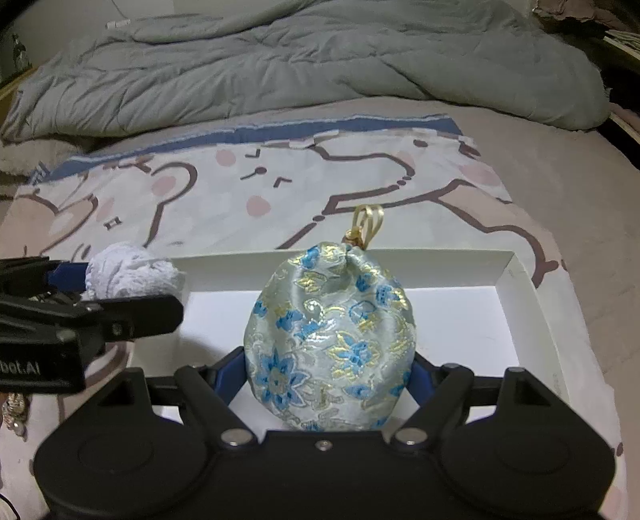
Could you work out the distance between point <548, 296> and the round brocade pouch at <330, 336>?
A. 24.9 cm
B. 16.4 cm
A
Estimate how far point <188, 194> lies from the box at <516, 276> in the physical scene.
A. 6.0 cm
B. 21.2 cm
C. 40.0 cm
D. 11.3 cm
C
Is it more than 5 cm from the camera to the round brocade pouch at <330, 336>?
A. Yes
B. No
A
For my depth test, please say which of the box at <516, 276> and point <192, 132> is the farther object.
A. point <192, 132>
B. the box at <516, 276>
A
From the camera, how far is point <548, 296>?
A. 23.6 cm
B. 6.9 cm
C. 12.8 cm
A
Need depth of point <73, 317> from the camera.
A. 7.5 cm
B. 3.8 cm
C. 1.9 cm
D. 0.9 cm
A
